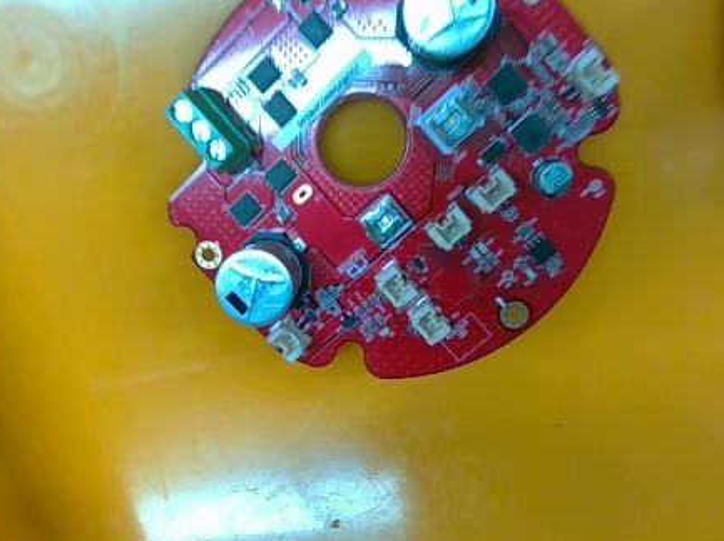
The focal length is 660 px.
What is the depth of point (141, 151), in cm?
14.7
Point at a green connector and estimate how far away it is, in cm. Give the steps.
Location: (204, 119)
Edges: (184, 94), (243, 164)
Apparent size = sqrt((243 - 184)^2 + (164 - 94)^2) = 92 px
Actual size: about 1.8 cm
Depth = focal length * actual size / apparent size = 660 * 1.8 / 92 = 12.9 cm
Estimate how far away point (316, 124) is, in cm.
13.8
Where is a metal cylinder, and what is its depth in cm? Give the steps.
Location: (263, 283)
Edges: (239, 251), (283, 313)
Apparent size = sqrt((283 - 239)^2 + (313 - 251)^2) = 76 px
Actual size: about 1.5 cm
Depth = focal length * actual size / apparent size = 660 * 1.5 / 76 = 13.0 cm
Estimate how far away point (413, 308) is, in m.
0.144
